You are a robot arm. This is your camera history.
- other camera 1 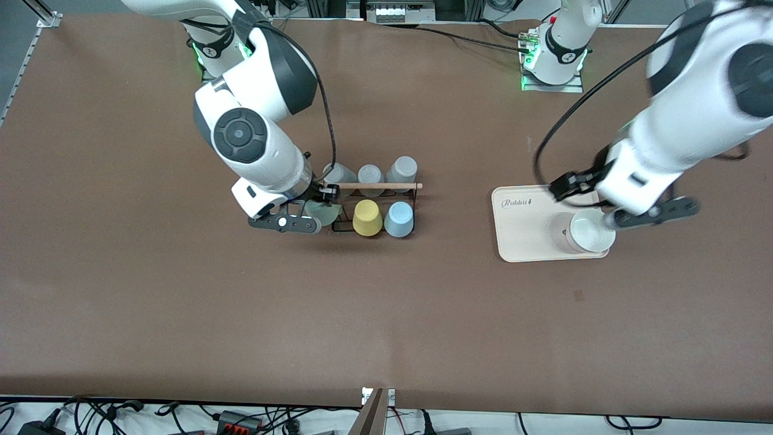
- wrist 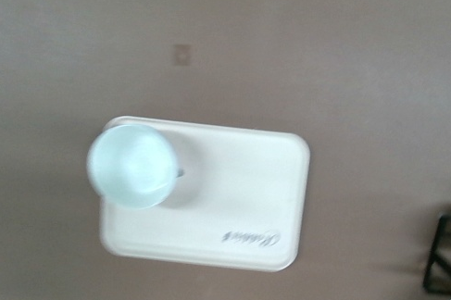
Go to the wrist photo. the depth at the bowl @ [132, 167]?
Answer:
About 53.2 cm
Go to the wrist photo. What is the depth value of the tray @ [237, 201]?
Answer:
About 55.9 cm
